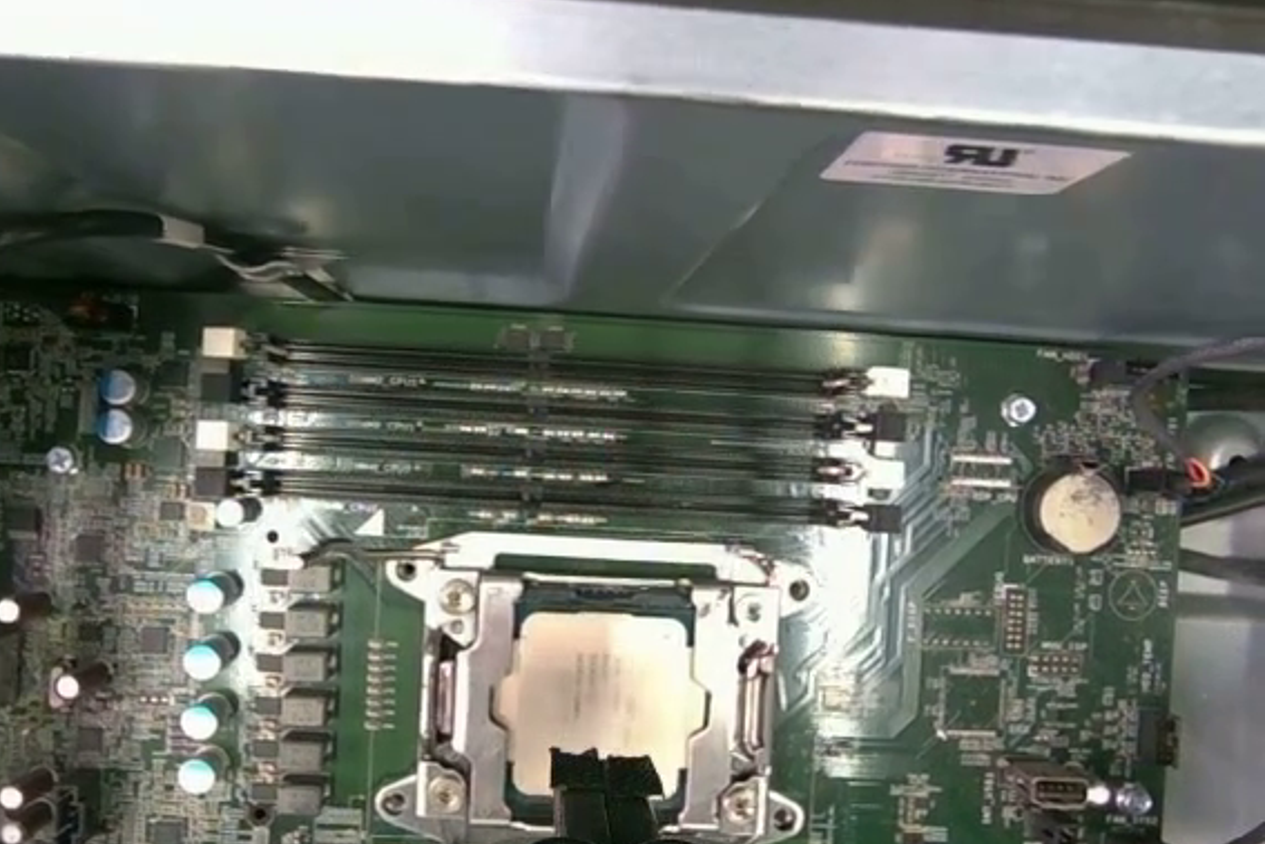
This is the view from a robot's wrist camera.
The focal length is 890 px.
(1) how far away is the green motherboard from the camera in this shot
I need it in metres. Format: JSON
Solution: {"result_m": 0.212}
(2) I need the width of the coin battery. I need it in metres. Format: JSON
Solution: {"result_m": 0.024}
